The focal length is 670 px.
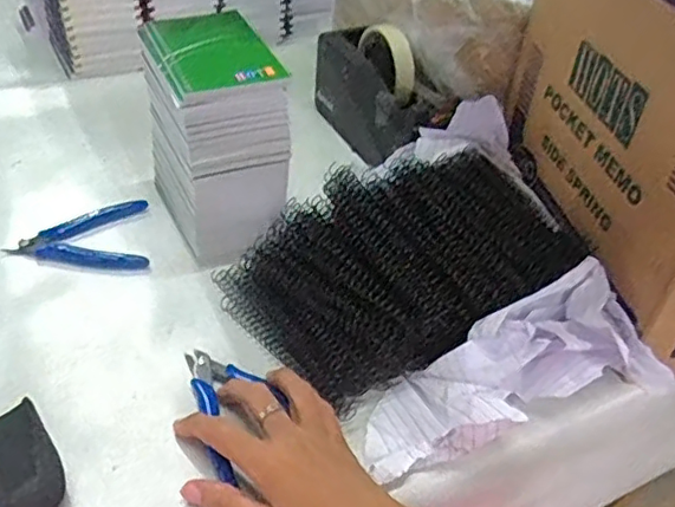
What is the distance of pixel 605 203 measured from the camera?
1.650ft

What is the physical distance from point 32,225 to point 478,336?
392 millimetres

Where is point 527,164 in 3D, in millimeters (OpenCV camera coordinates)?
(173, -81, 610)

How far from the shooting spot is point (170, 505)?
40.4cm

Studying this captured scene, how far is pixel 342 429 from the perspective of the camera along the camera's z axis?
44.3 cm

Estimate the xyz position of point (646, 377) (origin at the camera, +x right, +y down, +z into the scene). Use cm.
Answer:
(21.5, 8.7, 46.8)

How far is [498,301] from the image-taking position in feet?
1.54

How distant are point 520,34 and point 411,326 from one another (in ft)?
1.02

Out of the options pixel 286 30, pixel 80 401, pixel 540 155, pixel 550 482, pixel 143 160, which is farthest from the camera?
pixel 286 30

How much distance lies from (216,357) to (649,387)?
12.16 inches

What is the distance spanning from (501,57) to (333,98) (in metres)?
0.18

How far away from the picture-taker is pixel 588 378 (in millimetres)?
445

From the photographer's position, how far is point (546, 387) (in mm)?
456

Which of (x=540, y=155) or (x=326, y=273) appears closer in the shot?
(x=326, y=273)

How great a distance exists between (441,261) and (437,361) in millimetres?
73

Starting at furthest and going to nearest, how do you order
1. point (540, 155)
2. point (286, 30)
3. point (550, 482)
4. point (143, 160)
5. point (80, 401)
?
point (286, 30)
point (143, 160)
point (540, 155)
point (550, 482)
point (80, 401)

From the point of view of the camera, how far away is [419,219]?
0.53 meters

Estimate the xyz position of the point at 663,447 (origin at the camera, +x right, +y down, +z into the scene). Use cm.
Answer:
(28.9, 17.2, 59.4)

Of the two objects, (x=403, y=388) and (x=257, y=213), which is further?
(x=257, y=213)

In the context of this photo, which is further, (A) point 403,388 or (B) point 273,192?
(B) point 273,192

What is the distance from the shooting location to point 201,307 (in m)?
0.53

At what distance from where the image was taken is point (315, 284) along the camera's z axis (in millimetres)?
497

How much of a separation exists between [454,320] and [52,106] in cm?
51.7
